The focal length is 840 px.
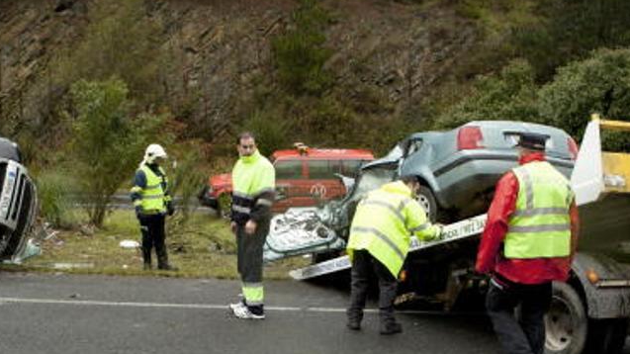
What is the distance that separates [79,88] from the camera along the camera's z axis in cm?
1719

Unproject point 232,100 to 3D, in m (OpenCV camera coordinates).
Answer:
(-3.94, -3.67, 40.15)

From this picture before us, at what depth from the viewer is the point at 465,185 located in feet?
25.4

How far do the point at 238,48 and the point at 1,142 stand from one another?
31263mm

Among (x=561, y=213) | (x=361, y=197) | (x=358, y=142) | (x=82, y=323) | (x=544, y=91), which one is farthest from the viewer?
(x=358, y=142)

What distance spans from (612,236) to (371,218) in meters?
1.95

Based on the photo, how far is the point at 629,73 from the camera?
70.5 ft

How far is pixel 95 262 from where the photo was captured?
38.9 ft

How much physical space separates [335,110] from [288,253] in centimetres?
2767

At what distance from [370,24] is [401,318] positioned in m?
36.6

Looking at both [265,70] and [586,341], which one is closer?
[586,341]

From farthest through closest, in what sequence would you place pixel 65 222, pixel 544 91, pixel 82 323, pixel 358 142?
pixel 358 142
pixel 544 91
pixel 65 222
pixel 82 323

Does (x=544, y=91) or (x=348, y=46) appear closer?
(x=544, y=91)

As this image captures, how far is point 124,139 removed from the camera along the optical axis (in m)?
16.9

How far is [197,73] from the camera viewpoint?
4096cm

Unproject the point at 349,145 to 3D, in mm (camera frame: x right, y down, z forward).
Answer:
(1507, -1361, 36902)

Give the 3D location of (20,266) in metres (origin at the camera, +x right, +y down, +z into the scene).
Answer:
(-3.79, 1.15, 10.57)

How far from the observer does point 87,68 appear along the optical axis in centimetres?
3764

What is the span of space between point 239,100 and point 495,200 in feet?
115

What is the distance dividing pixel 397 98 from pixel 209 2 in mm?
11035

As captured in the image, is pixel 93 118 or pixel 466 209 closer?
pixel 466 209

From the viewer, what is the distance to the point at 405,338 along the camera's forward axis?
7.22 m

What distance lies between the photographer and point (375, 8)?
4502 centimetres
